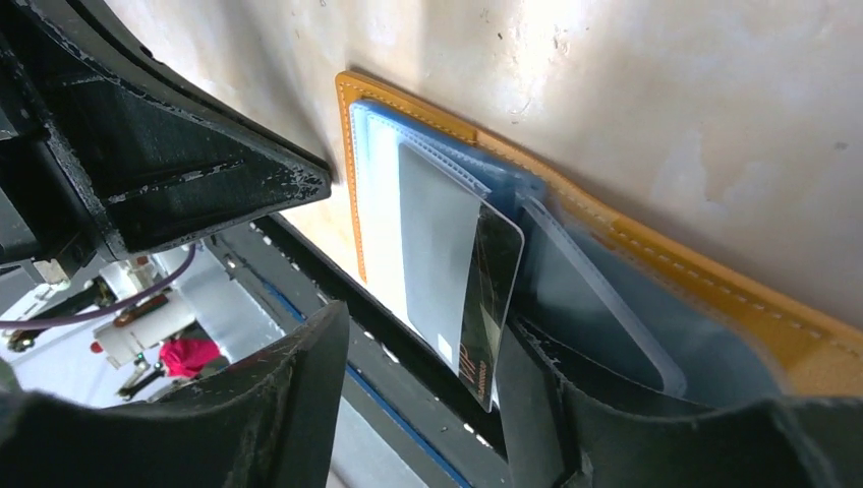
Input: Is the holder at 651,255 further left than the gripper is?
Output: no
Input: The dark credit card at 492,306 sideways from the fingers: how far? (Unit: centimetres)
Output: right 2.2 centimetres
